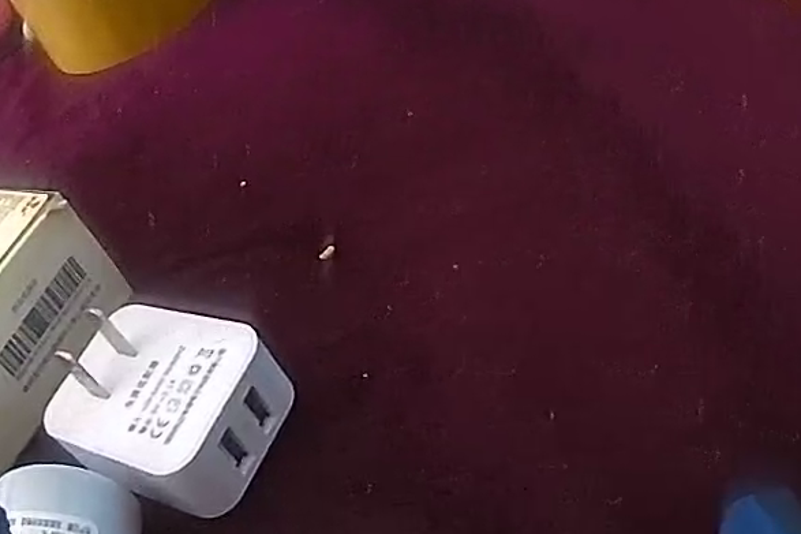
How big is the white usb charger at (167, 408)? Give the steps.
Actual span ≈ 4.1 cm
Edges: (126, 485), (217, 317)
Apparent span = √((217 − 126)² + (485 − 317)²) = 191 px
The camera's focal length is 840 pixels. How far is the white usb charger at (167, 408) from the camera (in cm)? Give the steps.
Depth = focal length × actual span ÷ apparent span = 840 × 4.1 ÷ 191 = 18.0 cm
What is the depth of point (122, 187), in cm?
28.0
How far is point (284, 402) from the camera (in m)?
0.18
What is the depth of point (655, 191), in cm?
18.6
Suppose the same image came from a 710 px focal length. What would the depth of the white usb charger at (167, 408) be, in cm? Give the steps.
Depth = focal length × actual span ÷ apparent span = 710 × 4.1 ÷ 191 = 15.2 cm
